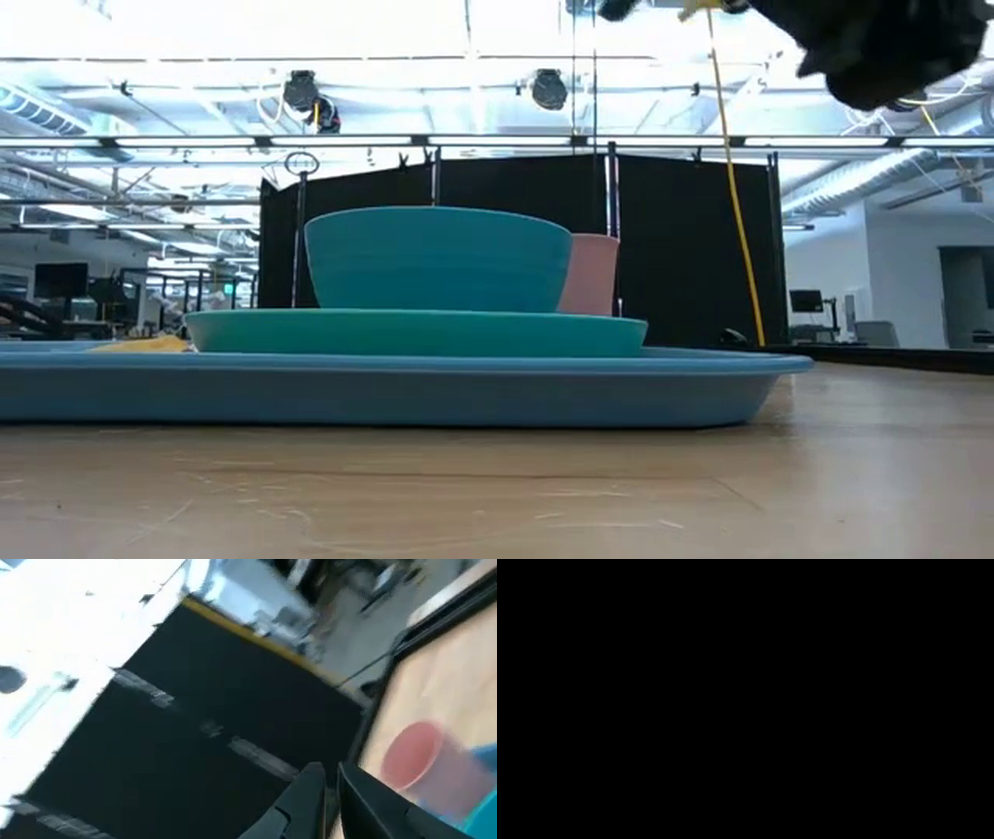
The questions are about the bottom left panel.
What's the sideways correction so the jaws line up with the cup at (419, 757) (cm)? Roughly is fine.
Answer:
right by 12 cm
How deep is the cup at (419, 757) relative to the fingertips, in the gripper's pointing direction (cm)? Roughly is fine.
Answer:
21 cm
